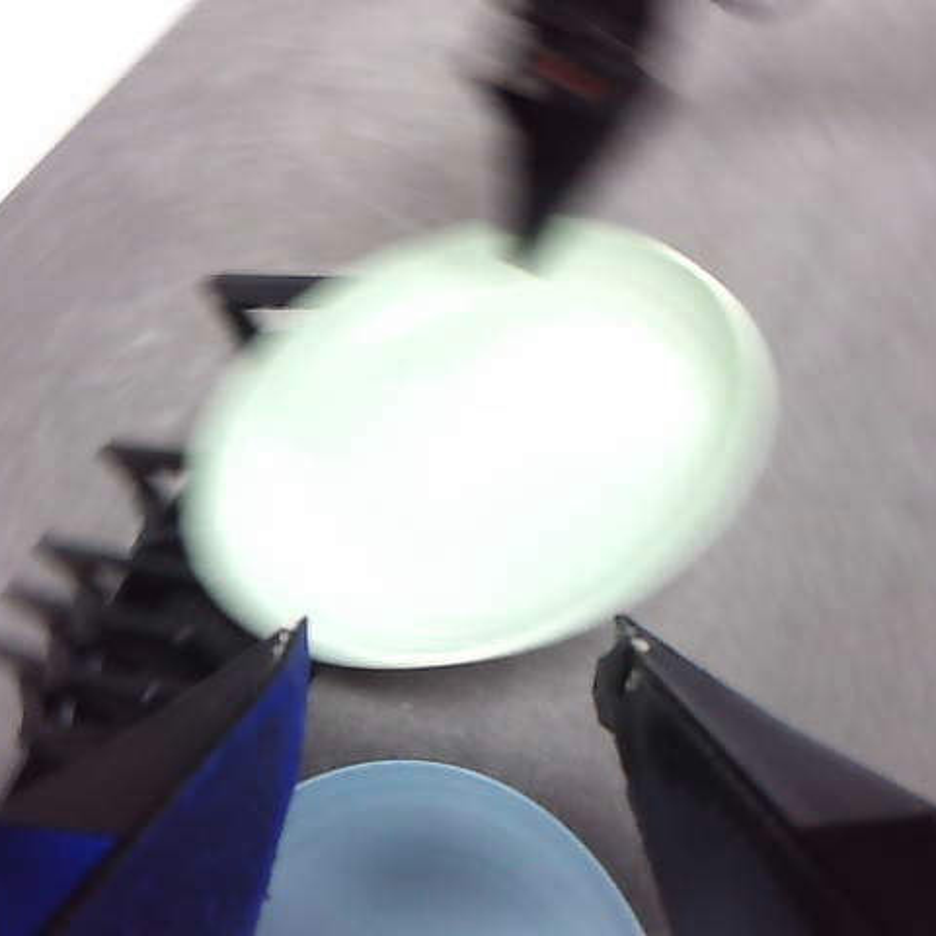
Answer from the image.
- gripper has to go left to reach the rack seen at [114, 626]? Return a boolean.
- True
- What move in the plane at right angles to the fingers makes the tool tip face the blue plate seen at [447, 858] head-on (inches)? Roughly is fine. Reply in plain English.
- Go 0 inches to the left and 7 inches down.
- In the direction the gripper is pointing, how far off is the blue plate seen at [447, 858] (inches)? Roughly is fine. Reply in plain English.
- The blue plate seen at [447, 858]: 5 inches.
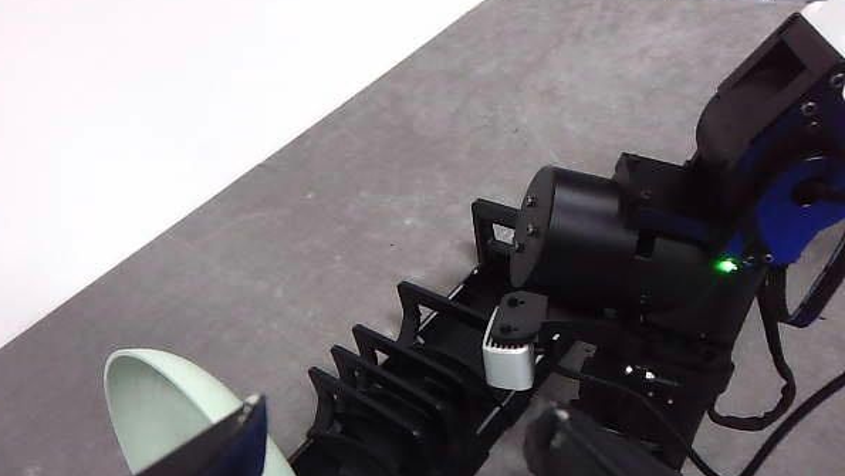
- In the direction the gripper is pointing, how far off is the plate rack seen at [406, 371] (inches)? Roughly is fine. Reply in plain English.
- The plate rack seen at [406, 371]: 11 inches.
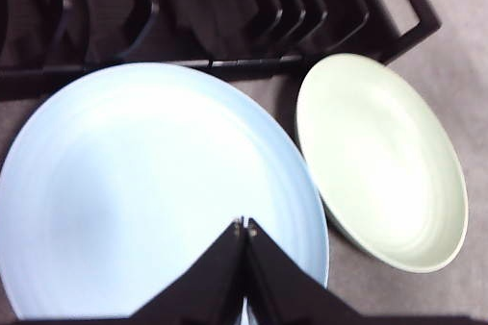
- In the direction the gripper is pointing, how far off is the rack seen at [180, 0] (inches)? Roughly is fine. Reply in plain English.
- The rack: 9 inches.
